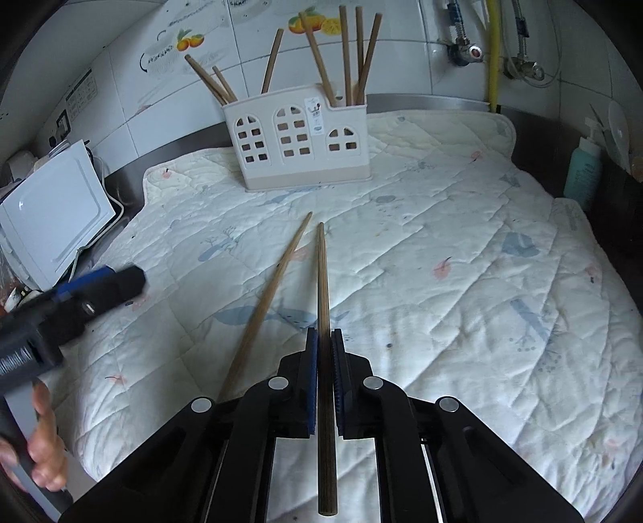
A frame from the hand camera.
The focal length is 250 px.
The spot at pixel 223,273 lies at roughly 21.8 centimetres from the camera.
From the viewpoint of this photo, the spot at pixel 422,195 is 26.8 centimetres away.
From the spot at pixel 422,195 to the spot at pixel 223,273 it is 23.8 centimetres.
